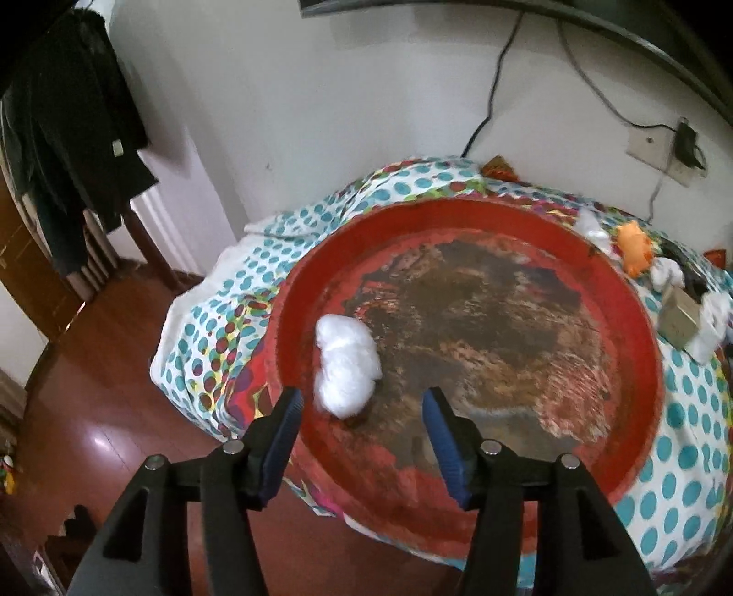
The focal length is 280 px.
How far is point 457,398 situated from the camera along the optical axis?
183 mm

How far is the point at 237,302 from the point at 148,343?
112.9 centimetres

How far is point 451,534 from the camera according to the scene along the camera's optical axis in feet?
0.381

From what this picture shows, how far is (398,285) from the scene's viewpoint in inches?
10.30

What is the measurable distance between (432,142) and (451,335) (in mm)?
383

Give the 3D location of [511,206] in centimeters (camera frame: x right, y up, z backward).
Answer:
(16.9, 12.4, -26.9)

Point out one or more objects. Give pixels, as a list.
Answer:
- worn red round tray [642,330]

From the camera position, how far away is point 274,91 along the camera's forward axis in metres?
0.424

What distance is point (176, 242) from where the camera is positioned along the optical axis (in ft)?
3.515

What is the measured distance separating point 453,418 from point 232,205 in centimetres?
87.0

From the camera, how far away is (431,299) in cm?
24.5

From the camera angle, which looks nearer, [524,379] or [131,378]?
[524,379]

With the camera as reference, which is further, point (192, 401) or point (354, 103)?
point (354, 103)

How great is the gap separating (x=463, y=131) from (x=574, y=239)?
0.281m

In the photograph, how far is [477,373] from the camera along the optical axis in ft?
0.634

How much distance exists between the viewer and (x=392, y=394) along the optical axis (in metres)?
0.193

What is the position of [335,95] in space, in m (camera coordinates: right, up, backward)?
(-0.049, 0.411, -0.403)

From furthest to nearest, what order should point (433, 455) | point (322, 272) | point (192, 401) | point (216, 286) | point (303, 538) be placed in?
point (303, 538) → point (216, 286) → point (192, 401) → point (322, 272) → point (433, 455)
